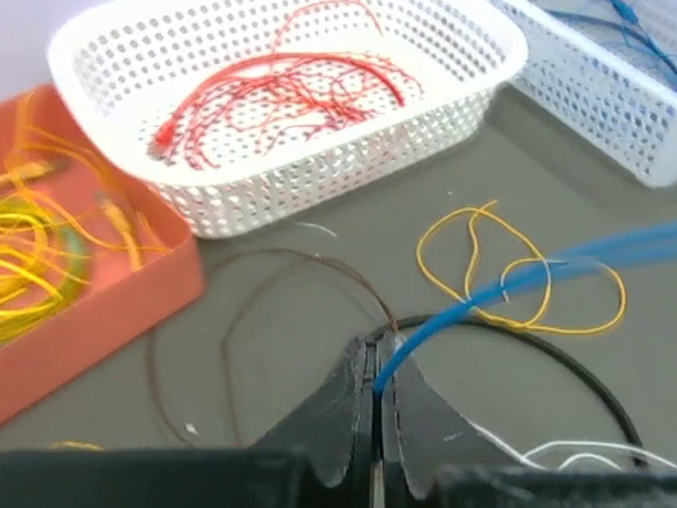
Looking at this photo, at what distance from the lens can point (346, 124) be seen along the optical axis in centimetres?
54.4

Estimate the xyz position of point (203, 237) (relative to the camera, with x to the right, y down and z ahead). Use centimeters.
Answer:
(-9.9, -1.2, 44.8)

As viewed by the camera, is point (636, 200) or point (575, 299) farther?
point (636, 200)

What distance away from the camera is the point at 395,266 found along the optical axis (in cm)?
44.5

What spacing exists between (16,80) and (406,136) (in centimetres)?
33.0

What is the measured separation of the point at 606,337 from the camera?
408 millimetres

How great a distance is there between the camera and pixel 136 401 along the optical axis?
1.215ft

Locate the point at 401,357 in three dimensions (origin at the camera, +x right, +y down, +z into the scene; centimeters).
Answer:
(1.4, 2.3, 12.9)

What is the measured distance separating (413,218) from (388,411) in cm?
39.0

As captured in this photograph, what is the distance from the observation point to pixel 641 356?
0.40 metres

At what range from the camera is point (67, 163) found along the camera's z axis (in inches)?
19.49

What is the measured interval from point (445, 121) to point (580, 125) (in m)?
0.15

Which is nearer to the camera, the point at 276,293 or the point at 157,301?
the point at 157,301

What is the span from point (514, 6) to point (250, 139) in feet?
0.83

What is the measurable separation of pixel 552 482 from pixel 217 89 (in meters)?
0.58

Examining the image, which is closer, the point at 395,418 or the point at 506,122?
the point at 395,418

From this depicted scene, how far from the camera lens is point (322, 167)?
1.406 ft

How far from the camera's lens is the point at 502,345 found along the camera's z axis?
0.40 meters

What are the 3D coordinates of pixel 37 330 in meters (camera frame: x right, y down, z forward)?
(-0.164, 0.042, 0.333)

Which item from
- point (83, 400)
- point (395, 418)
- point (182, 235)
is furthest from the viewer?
point (182, 235)

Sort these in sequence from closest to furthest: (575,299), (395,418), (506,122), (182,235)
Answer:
(395,418) < (182,235) < (575,299) < (506,122)

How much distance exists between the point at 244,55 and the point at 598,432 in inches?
18.03

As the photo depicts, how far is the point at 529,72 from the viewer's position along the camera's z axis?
55.7cm
